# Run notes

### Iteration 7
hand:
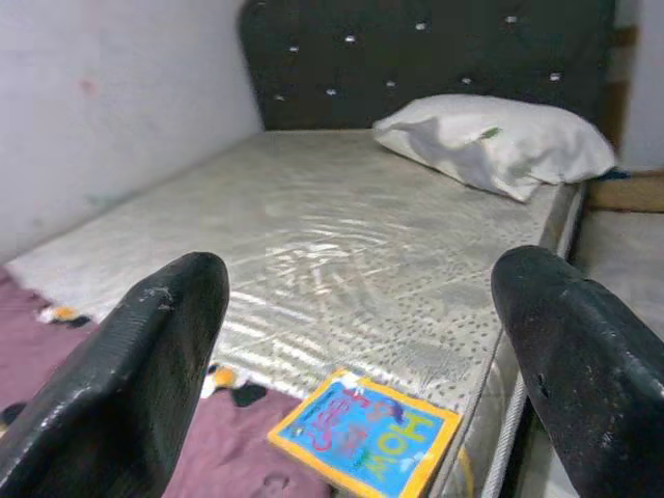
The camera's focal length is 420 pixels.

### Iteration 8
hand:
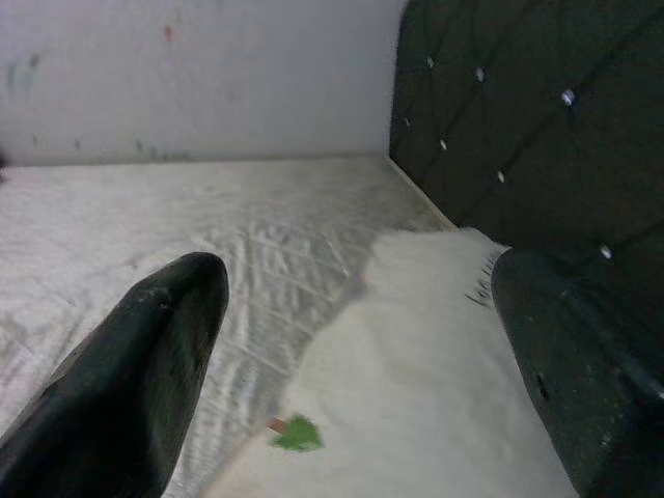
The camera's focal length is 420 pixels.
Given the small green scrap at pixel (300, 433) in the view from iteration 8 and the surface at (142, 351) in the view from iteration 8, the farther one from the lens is the small green scrap at pixel (300, 433) in the view from iteration 8.
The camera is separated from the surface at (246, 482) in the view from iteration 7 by 41.8 centimeters.
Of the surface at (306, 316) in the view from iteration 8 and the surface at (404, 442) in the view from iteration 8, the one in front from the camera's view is the surface at (404, 442) in the view from iteration 8.
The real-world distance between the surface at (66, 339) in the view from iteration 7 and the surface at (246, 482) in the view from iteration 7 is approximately 51.7 centimeters.
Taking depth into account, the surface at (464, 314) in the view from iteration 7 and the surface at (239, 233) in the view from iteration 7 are 60.6 centimeters apart.
